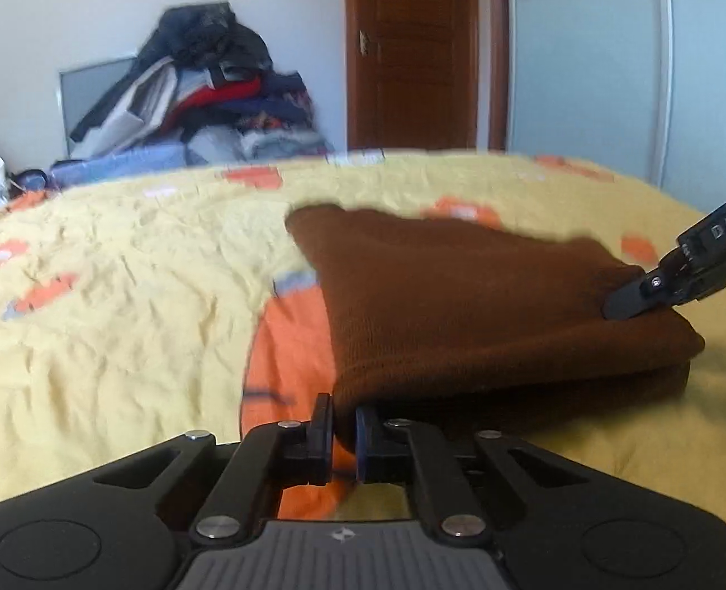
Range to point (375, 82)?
2302 mm
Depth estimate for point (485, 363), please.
134 mm
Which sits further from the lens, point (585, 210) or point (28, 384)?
point (585, 210)
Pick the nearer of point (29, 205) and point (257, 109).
point (29, 205)
